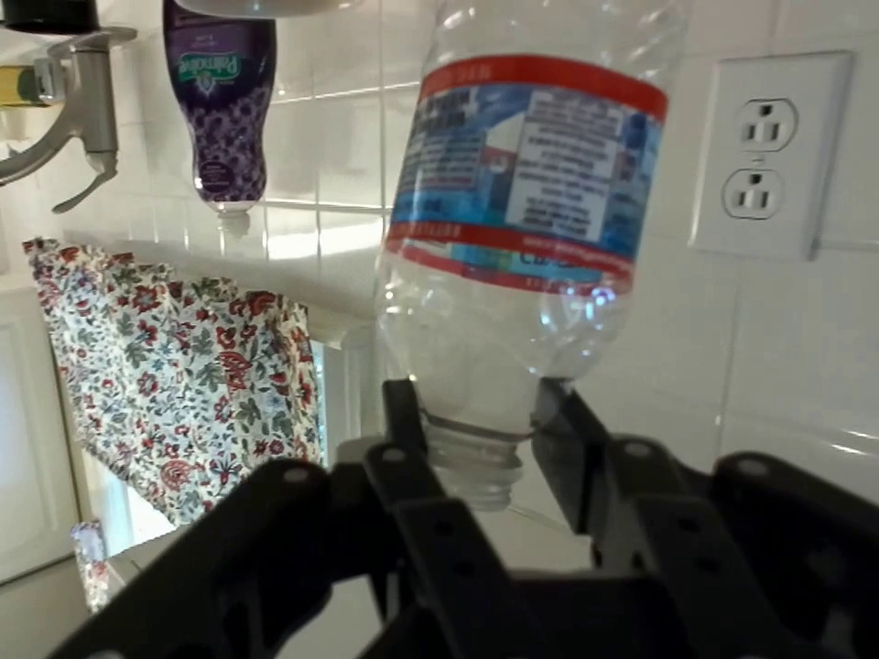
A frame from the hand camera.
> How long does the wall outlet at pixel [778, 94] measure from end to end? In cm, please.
10.9 cm
